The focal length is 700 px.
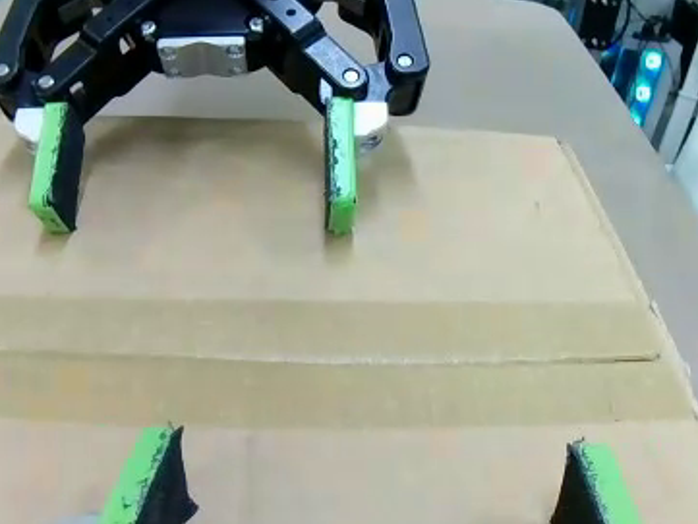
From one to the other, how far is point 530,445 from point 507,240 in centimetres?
8.0

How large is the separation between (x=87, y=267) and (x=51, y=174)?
31mm

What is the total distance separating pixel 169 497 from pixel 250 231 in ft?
0.34

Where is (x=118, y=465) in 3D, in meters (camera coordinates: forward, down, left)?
(0.148, 0.046, 0.052)

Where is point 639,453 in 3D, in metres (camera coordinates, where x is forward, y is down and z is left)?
(0.157, 0.046, -0.071)

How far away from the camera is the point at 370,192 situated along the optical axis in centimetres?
23.8

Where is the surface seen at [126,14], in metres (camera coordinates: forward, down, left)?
(0.211, -0.081, 0.072)

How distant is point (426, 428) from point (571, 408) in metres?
0.04

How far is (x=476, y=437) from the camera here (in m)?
0.16

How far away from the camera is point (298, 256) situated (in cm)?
20.8

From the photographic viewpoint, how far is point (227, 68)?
22.6 centimetres

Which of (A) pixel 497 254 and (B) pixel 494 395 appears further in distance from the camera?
(A) pixel 497 254

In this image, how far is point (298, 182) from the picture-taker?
0.24 m

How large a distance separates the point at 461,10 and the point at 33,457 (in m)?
0.63

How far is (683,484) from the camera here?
149 mm

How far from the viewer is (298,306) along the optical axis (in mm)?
191

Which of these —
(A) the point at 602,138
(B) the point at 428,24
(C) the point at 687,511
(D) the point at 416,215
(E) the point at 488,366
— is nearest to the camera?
(C) the point at 687,511

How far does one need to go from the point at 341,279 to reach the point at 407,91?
0.07 metres

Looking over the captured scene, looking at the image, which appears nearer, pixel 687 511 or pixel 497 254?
pixel 687 511

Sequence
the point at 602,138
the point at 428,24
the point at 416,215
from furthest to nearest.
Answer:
the point at 428,24
the point at 602,138
the point at 416,215

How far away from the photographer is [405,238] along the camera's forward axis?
0.22m

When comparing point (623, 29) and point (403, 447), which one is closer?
point (403, 447)

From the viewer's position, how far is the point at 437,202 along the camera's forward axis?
0.24m
